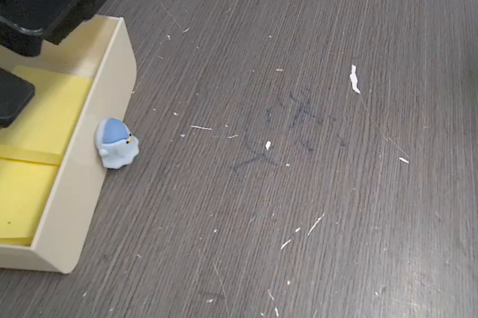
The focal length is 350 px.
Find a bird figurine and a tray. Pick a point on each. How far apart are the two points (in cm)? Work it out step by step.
Bird figurine: pixel (117, 145), depth ≈ 23.6 cm
Tray: pixel (83, 184), depth ≈ 22.2 cm
Difference in the image plane ≈ 2.9 cm
Depth difference = 23.6 - 22.2 = 1.4 cm
Distance = √(difference in the image plane² + depth difference²) = √(2.9² + 1.4²) = 3.2 cm
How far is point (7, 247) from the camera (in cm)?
18.2
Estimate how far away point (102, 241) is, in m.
0.235
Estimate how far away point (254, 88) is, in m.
0.319
